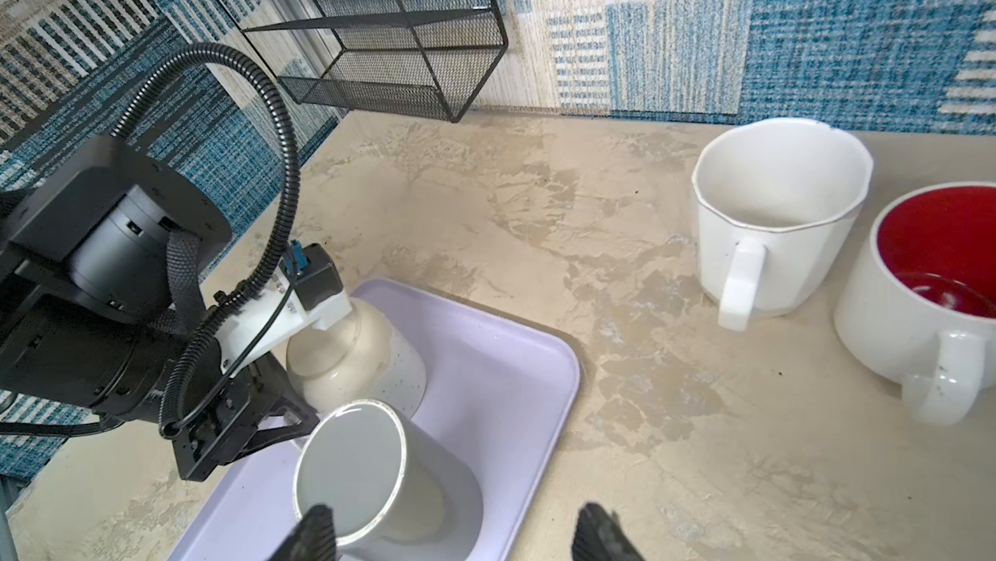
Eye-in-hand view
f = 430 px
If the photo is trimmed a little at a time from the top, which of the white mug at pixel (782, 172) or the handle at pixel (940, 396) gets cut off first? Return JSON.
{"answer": "the white mug"}

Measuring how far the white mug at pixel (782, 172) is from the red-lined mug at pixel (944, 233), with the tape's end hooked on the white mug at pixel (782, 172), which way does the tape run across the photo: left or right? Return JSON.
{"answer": "right"}

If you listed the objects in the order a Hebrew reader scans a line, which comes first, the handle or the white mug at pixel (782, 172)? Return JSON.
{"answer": "the handle"}

